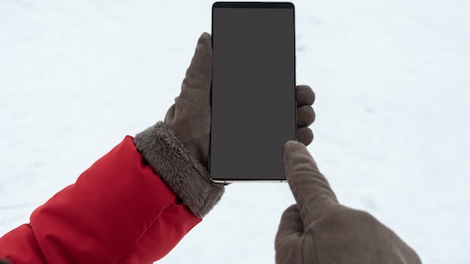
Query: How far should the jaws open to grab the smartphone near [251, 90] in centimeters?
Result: Approximately 7.7 cm.
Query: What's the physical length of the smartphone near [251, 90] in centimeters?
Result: 16.3 cm, roughly.
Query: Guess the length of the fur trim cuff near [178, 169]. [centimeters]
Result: Maybe 9.0 cm.
